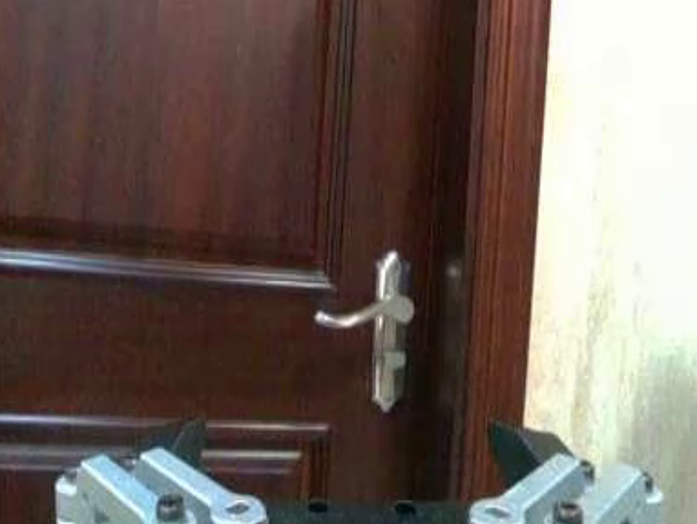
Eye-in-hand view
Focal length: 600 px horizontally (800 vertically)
- I'd like the distance from the camera to the spot at <269, 157>. Measure in centimetres.
- 69.5 centimetres.
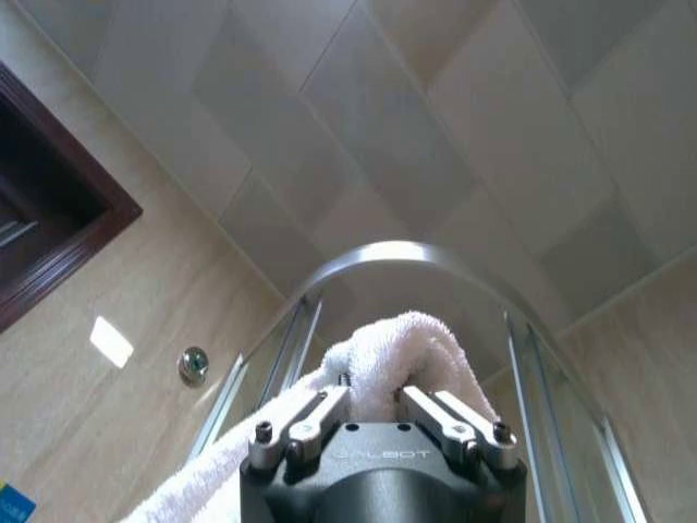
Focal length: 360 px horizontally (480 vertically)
- I'd like the distance from the camera to the spot at <174, 453>. Measure in centimetres.
- 102.5 centimetres.
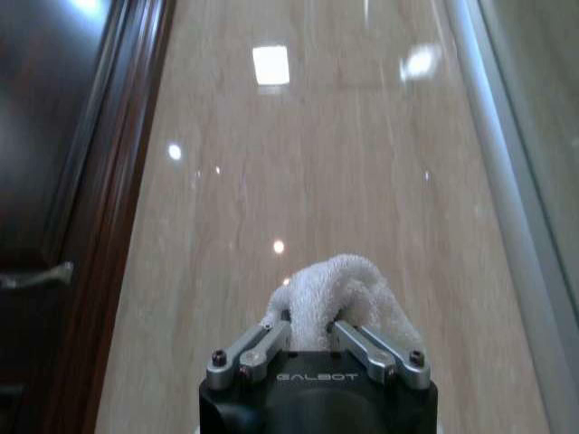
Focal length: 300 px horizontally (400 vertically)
- I'd like the distance from the camera to the spot at <68, 338>. Measure in centimetres.
- 32.3 centimetres.
